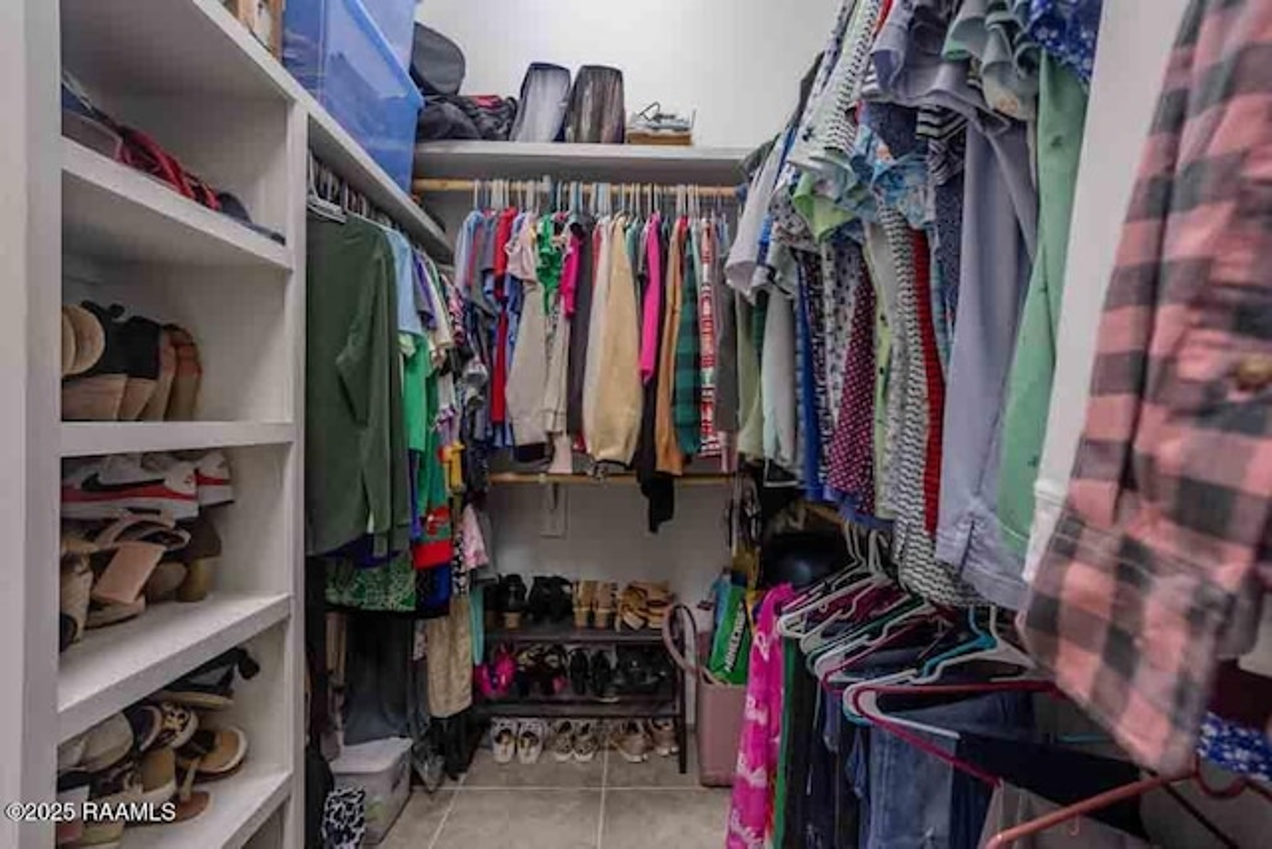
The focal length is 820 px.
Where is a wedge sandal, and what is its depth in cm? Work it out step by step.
Position in the image: (211, 682)
Edges: (159, 700), (255, 661)
Apparent size = √((255 - 159)² + (700 - 661)²) = 104 px
True size ≈ 20.2 cm
Depth = focal length · true size / apparent size = 820 · 20.2 / 104 = 159.3 cm
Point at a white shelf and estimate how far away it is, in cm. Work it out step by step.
Position in the image: (579, 162)
Edges: (416, 158), (738, 166)
Apparent size = √((738 - 416)² + (166 - 158)²) = 322 px
True size ≈ 109.0 cm
Depth = focal length · true size / apparent size = 820 · 109.0 / 322 = 277.6 cm
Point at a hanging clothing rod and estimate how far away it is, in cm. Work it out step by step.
Position in the image: (531, 183)
Edges: (412, 183), (734, 191)
Apparent size = √((734 - 412)² + (191 - 183)²) = 322 px
True size ≈ 109.0 cm
Depth = focal length · true size / apparent size = 820 · 109.0 / 322 = 277.6 cm
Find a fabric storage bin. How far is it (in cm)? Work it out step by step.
Position in the image: (710, 704)
Edges: (682, 605), (730, 786)
Apparent size = √((730 - 682)² + (786 - 605)²) = 187 px
True size ≈ 59.4 cm
Depth = focal length · true size / apparent size = 820 · 59.4 / 187 = 260.5 cm
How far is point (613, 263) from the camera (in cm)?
247.4
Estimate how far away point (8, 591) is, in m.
1.098
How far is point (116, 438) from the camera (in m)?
1.254
